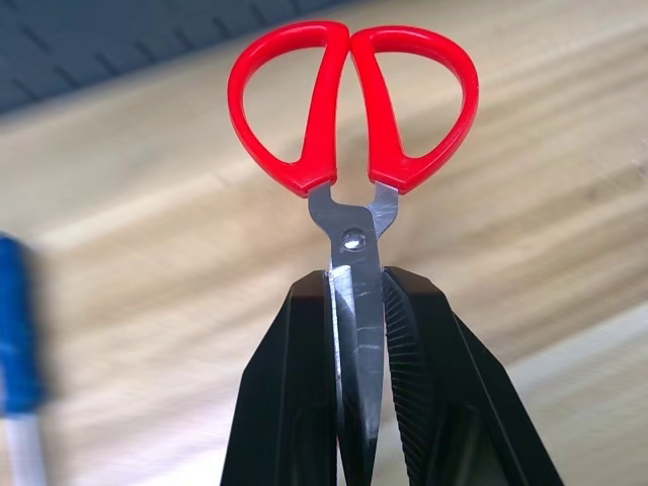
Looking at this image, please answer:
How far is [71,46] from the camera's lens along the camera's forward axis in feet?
0.738

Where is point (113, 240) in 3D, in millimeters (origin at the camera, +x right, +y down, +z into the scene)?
(-105, -2, 200)

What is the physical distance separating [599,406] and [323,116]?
144mm

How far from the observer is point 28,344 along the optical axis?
0.173 m

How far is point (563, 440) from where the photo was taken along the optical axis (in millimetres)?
142

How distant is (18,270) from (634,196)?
28.9 centimetres

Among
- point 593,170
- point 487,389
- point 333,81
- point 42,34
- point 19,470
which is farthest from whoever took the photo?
point 42,34

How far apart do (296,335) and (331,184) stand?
0.050 meters

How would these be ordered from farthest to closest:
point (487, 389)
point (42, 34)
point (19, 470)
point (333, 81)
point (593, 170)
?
1. point (42, 34)
2. point (593, 170)
3. point (19, 470)
4. point (333, 81)
5. point (487, 389)

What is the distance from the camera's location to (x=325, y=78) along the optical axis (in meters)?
0.117

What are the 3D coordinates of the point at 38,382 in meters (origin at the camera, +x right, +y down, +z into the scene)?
(-0.123, 0.059, 0.170)

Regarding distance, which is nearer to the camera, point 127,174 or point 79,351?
point 79,351

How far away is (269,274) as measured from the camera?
0.183 meters

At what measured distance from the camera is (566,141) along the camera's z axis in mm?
198

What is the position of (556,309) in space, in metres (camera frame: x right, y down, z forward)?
(0.095, 0.026, 0.162)

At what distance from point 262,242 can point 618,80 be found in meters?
0.209

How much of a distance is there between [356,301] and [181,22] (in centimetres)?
22.5

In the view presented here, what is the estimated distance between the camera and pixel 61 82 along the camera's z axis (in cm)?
24.0

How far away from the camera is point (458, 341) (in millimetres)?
70

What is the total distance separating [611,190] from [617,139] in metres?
0.033

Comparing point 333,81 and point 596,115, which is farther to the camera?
point 596,115

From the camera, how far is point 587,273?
16.8 cm

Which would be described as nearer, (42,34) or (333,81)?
(333,81)
